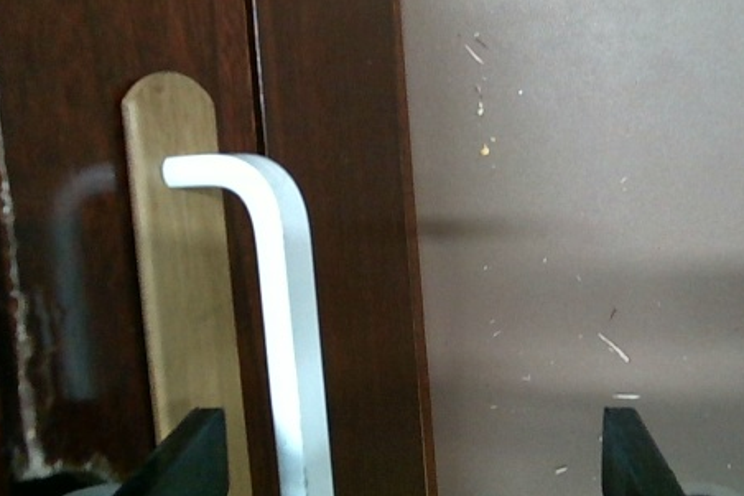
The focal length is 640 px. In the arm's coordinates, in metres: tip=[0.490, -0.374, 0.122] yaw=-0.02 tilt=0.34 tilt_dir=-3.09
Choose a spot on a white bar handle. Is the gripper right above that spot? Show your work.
White bar handle: pixel (290, 328)
Spot straight below the gripper: (529, 295)
Error right in the image ≈ -0.018 m
Error up in the image ≈ 0.034 m, after correcting for the viewing angle (in raw pixels, the point is below the landing spot)
Image right, in the arm's axes = (cos(yaw), sin(yaw)) = (cos(-0.02), sin(-0.02)) = (1.000, -0.020)
Image up, in the arm's axes = (-sin(yaw), cos(yaw)) = (0.020, 1.000)
Move = error right × image right + error up × image up = -0.018 × (1.000, -0.020) + 0.034 × (0.020, 1.000) = (-0.017, 0.034) m
Target = tip + move = (0.490, -0.374) + (-0.017, 0.034) = (0.473, -0.340) m
Distance to move = √((-0.017)² + 0.034²) = 0.038 m
Lined up (within 0.02 m)? 0.038 ≥ 0.02, so no
